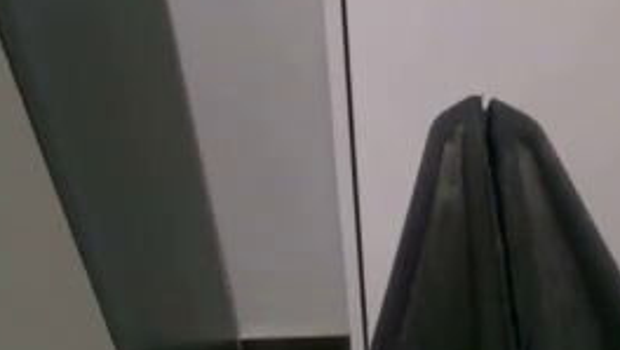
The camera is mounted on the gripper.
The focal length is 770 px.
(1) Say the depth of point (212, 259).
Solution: Around 91.2 cm.
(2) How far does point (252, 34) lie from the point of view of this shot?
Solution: Around 74.8 cm.
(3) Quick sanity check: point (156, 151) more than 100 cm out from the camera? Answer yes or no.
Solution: No.
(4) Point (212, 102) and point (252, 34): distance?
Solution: Around 9.4 cm.
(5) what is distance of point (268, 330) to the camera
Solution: Around 106.1 cm.
